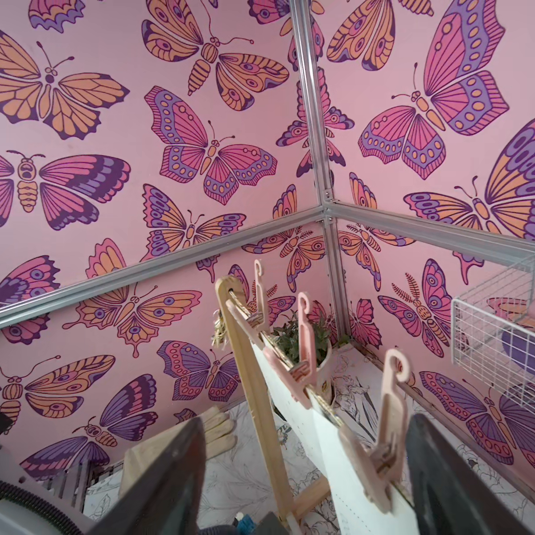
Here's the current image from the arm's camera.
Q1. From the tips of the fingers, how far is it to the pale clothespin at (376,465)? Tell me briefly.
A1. The gap is 65 millimeters.

